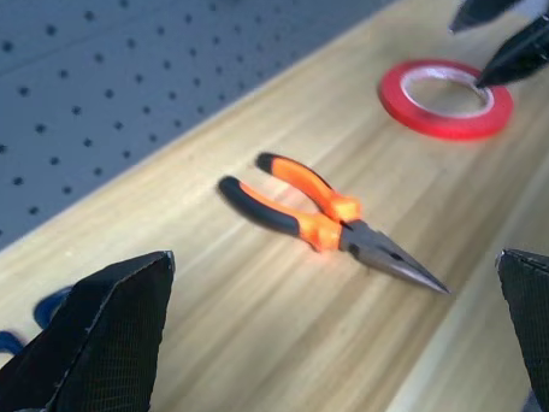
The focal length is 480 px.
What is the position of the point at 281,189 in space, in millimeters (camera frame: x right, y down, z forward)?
(5, -11, 334)

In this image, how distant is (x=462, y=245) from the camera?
0.972 ft

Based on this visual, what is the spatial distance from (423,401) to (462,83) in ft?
0.99

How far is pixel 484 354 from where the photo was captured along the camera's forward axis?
24.5 centimetres

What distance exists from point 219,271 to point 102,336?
8.44 inches

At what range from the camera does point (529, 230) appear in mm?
305

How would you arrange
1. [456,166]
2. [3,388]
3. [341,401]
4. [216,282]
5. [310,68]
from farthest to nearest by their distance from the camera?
[310,68], [456,166], [216,282], [341,401], [3,388]

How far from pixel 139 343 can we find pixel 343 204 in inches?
9.08

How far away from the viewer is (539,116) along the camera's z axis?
0.40 meters

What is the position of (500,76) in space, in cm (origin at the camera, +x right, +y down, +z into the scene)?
(15.3, -8.8, 31.8)

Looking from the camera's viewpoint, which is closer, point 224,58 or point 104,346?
point 104,346

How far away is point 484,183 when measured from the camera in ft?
1.10

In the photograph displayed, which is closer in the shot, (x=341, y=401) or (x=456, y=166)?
(x=341, y=401)

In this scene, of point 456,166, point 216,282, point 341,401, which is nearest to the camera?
point 341,401

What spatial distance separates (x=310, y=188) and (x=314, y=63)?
17.6 cm

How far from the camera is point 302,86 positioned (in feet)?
1.39

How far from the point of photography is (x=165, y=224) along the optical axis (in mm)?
309

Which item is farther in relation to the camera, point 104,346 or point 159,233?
point 159,233

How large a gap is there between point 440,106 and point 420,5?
20.4cm

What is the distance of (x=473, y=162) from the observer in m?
0.35

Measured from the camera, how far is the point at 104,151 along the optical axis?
0.32 m

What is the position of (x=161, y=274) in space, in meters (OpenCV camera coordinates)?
(-0.023, 0.014, 0.098)

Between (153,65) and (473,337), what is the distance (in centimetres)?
26.0
